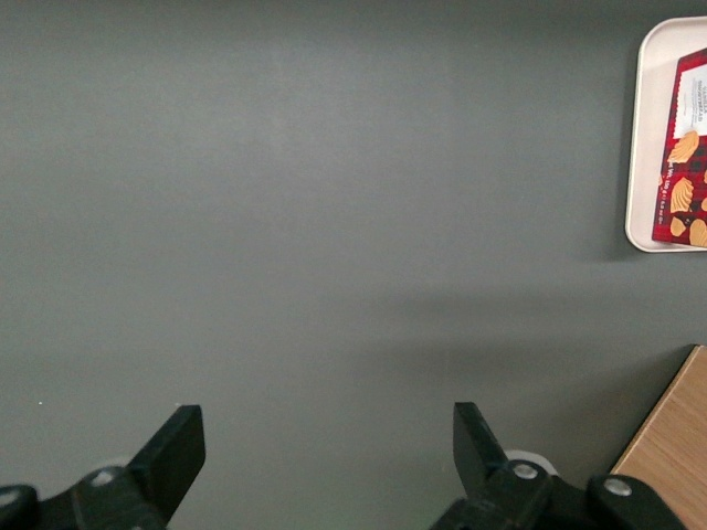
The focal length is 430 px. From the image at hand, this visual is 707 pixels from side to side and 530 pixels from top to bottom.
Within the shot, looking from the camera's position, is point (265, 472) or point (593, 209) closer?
point (593, 209)

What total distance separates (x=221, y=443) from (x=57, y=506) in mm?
563

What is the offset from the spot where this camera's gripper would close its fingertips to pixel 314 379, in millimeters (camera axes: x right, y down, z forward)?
(-46, 97, 426)

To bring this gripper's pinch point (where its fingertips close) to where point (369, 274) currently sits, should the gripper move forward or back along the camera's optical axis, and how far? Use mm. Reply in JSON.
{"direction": "forward", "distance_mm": 393}

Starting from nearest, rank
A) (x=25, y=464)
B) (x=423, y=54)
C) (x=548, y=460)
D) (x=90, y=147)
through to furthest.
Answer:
(x=423, y=54) < (x=90, y=147) < (x=548, y=460) < (x=25, y=464)

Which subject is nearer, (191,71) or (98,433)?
(191,71)

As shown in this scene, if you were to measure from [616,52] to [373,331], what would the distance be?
0.442 m

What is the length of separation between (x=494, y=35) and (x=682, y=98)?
22.7cm

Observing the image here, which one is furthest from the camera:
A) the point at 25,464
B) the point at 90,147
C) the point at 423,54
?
the point at 25,464

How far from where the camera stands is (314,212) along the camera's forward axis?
54.4cm

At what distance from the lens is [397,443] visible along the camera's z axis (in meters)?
0.603

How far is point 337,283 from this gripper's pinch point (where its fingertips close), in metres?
0.399

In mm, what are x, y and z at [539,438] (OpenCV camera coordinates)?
(254, 234, 592)

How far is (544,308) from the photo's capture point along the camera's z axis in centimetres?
55.5

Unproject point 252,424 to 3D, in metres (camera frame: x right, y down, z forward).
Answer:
(-0.148, 0.219, 0.607)

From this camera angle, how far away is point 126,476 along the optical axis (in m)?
0.105

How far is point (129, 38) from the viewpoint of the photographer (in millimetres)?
513

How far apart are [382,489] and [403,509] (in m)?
0.045

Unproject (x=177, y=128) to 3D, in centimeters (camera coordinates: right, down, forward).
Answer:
(-22.3, -17.7, 53.1)

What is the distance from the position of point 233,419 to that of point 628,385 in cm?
54.3

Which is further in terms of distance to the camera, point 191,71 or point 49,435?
point 49,435

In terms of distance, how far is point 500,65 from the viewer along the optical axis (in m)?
0.501

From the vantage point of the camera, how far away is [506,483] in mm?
100

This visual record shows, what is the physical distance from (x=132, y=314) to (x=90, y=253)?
0.097m

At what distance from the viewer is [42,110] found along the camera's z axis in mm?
534

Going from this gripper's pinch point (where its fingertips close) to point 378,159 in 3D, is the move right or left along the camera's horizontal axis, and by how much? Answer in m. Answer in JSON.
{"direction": "right", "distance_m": 0.039}

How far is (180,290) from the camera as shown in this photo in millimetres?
573
